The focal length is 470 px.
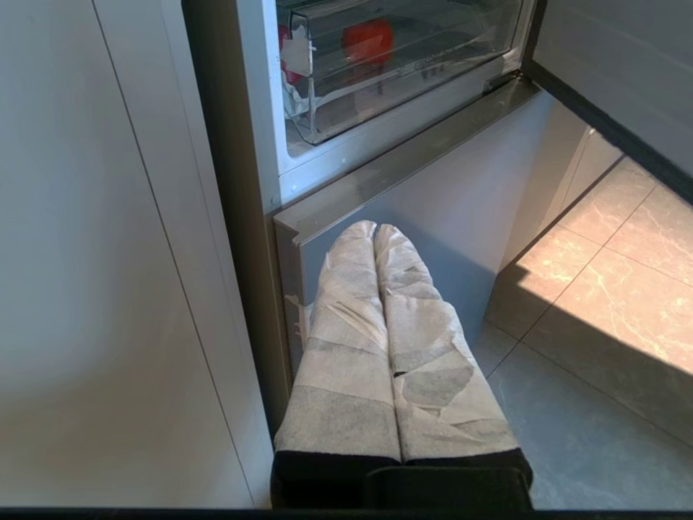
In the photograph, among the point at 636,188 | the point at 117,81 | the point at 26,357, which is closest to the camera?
the point at 117,81

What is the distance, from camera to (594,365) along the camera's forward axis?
1.338m

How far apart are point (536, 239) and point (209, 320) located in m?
1.440

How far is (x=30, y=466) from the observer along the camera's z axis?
46.5 cm

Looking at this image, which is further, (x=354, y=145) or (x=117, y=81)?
(x=354, y=145)

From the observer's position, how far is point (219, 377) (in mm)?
644

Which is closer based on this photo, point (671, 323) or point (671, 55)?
point (671, 55)

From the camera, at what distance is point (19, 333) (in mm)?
387

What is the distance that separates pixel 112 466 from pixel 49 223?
345 mm

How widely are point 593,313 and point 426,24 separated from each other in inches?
44.06

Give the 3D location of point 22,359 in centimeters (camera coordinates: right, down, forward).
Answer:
(-28.4, 8.7, 40.0)

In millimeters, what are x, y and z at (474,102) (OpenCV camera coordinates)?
(202, -251, 758)

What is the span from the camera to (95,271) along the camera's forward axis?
16.36 inches

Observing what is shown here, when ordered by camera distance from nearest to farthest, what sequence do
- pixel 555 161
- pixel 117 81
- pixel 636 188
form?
pixel 117 81 → pixel 555 161 → pixel 636 188

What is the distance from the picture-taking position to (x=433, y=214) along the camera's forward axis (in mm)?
706

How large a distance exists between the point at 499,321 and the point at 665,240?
79.8cm

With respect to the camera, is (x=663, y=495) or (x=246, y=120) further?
(x=663, y=495)

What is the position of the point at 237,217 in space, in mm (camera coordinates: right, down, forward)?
(-127, -49, 542)

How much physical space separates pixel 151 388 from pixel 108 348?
9.9 centimetres

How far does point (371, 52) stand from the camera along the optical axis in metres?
0.638

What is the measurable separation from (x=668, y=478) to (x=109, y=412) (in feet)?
4.006

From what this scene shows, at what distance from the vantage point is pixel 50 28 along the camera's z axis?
0.990 feet

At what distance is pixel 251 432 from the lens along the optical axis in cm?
78.7
